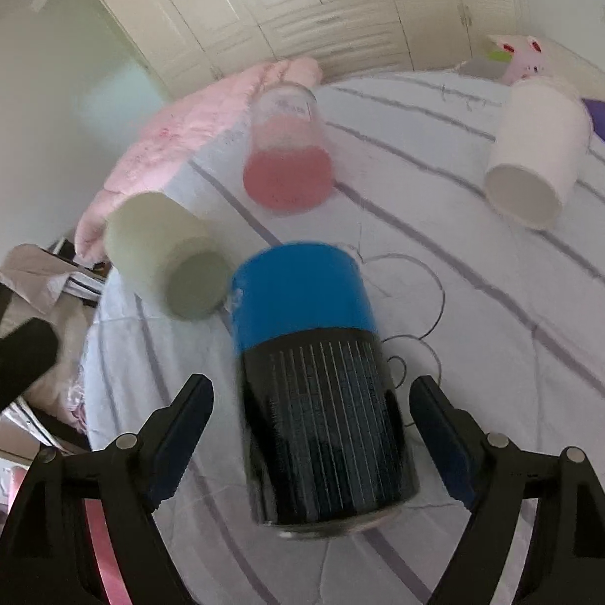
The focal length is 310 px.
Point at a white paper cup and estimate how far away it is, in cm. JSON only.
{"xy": [162, 250], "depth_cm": 17.0}
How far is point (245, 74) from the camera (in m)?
1.091
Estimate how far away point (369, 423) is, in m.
0.090
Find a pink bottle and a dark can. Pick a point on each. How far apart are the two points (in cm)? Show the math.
Pink bottle: pixel (289, 176), depth ≈ 20.0 cm
Dark can: pixel (328, 458), depth ≈ 8.2 cm
Gap across the image ≈ 13.4 cm
Depth gap = 20.0 − 8.2 = 11.8 cm
Total distance = √(gap across the image² + depth gap²) = √(13.4² + 11.8²) = 17.9 cm
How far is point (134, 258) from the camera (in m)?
0.181
